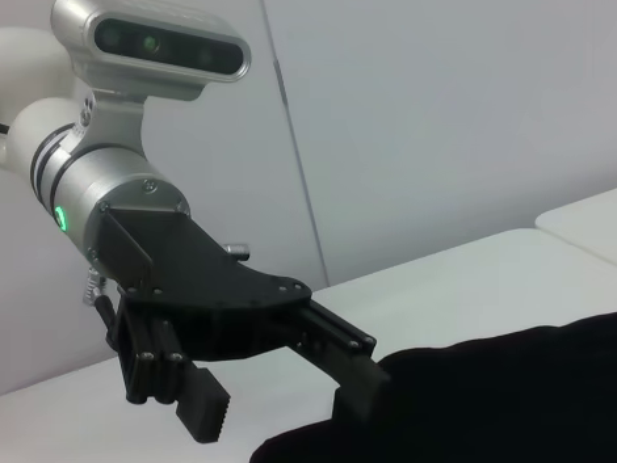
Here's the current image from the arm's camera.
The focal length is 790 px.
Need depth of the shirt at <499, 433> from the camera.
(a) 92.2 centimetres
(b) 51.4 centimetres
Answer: b
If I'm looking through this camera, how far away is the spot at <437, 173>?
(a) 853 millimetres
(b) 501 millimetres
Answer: a
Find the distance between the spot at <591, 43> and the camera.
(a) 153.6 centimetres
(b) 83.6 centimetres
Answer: b
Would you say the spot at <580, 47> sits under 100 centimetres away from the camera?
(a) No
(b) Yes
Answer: b
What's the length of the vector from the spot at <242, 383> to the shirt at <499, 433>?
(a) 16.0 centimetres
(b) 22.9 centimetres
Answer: b
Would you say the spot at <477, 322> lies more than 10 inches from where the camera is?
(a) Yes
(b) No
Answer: a
